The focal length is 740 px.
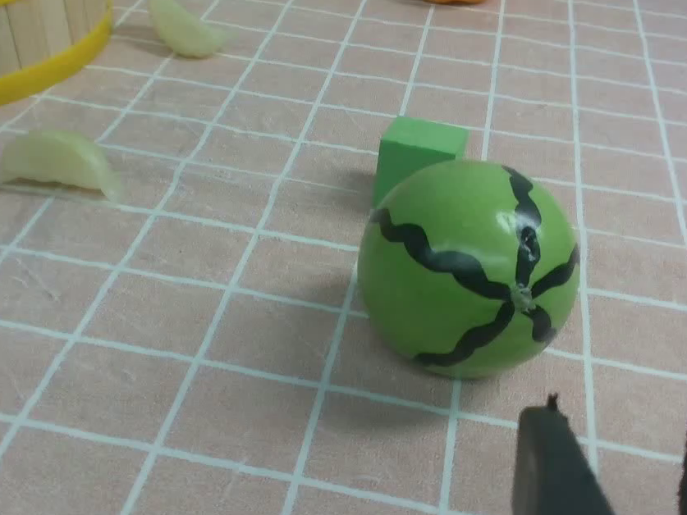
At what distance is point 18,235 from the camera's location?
12.65 inches

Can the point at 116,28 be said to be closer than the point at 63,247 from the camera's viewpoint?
No

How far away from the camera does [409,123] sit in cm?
34.7

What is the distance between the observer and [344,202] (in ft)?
1.16

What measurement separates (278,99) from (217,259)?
13.9 centimetres

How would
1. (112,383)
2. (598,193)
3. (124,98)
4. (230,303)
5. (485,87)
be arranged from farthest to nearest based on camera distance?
(485,87)
(124,98)
(598,193)
(230,303)
(112,383)

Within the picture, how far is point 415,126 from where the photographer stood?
343 millimetres

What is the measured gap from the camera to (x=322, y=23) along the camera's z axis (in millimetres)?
502

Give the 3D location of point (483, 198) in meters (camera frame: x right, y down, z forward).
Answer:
(0.044, -0.018, 0.236)

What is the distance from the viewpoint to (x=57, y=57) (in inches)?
16.22

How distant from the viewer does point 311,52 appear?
18.50 inches

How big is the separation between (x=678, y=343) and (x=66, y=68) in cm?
34.3

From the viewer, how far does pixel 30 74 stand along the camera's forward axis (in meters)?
0.40

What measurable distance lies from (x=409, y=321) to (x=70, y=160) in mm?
183

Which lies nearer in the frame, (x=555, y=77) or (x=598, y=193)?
(x=598, y=193)

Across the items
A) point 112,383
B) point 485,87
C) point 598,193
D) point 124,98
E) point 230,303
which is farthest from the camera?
point 485,87

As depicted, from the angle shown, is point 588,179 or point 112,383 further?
point 588,179

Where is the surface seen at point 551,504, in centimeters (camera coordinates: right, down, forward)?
(2.4, 2.8, 8.5)

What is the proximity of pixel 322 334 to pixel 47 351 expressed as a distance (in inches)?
4.04

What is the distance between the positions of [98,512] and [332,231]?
0.524 ft

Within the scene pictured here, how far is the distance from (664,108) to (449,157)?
0.627ft

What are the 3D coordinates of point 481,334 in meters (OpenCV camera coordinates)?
(0.043, 0.025, 0.235)

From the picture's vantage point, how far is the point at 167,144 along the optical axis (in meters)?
0.38
